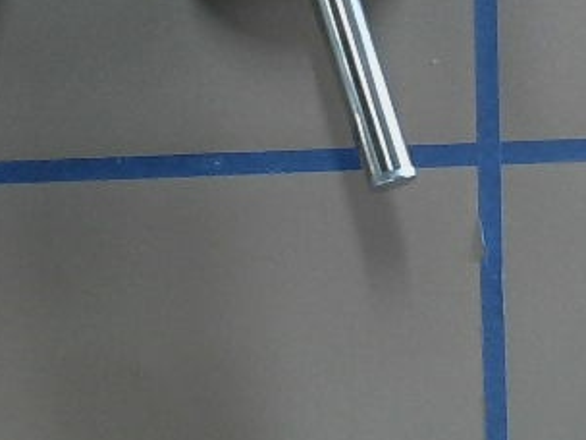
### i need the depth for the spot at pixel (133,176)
Somewhere near 15.5in.

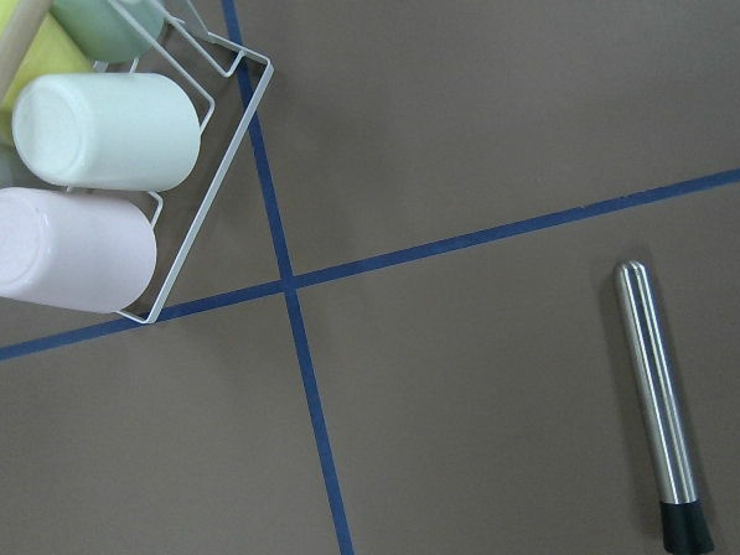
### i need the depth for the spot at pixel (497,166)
Somewhere near 17.9in.

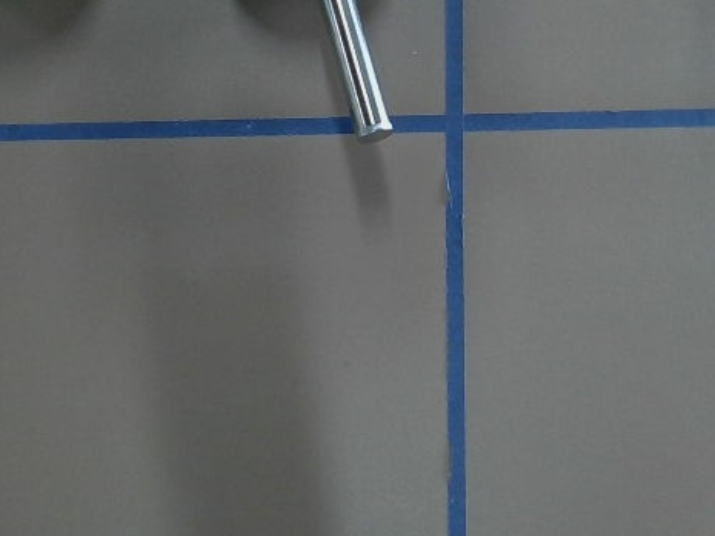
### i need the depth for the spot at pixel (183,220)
Somewhere near 16.2in.

